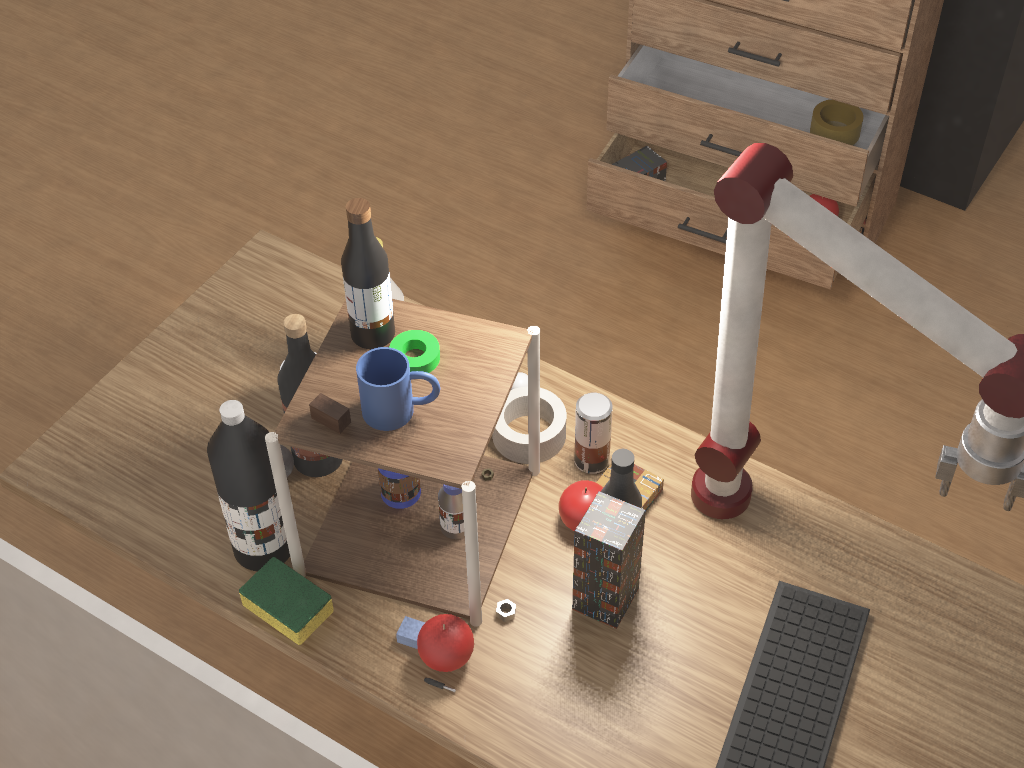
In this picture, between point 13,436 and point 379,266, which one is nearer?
point 379,266

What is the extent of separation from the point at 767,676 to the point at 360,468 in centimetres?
67.4

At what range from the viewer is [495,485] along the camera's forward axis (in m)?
2.28

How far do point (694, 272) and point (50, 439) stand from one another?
162.1 cm

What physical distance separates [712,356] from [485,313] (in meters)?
0.51

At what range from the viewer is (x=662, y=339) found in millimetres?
3350

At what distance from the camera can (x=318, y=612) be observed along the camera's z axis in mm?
2116

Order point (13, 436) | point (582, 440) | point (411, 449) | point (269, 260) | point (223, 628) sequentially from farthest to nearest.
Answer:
point (13, 436), point (223, 628), point (269, 260), point (582, 440), point (411, 449)

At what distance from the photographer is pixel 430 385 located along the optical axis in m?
2.01

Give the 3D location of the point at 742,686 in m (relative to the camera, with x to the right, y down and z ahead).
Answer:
(0.310, 0.407, 2.068)

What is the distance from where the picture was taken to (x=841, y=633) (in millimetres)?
2103

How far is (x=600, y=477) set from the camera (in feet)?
7.43

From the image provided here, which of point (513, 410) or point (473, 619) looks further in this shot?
point (513, 410)

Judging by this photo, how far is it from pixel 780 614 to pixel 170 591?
1.31 m

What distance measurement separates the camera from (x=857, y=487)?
3.08m

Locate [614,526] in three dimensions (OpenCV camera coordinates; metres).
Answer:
(0.134, 0.186, 2.009)

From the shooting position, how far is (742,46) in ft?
10.31
